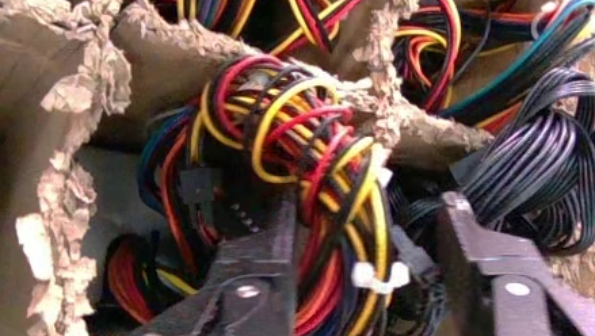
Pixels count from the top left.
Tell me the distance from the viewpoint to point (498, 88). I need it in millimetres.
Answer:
I'd estimate 210 mm.
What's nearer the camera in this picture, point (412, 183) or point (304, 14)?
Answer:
Pretty sure it's point (304, 14).
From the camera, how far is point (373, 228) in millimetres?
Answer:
About 136 mm from the camera.
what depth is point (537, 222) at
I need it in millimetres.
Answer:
Looks like 191 mm.
